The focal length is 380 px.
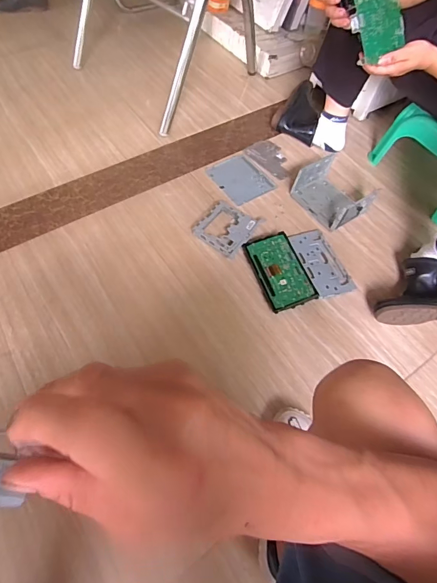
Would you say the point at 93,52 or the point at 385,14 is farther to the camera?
the point at 93,52

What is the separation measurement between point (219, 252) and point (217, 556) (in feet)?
2.026

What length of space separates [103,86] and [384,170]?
1009 millimetres

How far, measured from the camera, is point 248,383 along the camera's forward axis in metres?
0.838

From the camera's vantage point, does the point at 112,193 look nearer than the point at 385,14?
No

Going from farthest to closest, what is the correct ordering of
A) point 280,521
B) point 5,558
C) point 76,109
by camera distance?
point 76,109, point 5,558, point 280,521

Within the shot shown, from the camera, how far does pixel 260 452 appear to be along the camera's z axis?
0.209 metres

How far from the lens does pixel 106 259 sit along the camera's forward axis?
946 millimetres

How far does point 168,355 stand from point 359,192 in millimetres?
743

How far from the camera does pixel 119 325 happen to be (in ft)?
2.834

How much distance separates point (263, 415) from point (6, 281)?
2.196 feet

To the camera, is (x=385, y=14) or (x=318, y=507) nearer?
(x=318, y=507)

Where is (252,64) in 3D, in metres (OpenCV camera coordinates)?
(0.128, -0.860, 1.355)

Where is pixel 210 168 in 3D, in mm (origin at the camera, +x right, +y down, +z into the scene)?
(-26, -386, 1140)

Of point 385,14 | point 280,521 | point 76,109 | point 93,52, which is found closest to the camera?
point 280,521

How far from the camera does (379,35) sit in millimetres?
761

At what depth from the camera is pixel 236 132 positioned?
124.8 cm

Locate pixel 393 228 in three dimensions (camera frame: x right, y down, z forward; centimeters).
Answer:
(48.6, -18.2, 108.3)

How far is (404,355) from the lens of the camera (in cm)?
90.6

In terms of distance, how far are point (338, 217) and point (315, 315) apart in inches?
11.16

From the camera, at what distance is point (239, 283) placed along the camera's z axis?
947 millimetres

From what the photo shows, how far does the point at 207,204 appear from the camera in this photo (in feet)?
3.473

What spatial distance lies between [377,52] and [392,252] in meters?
0.496
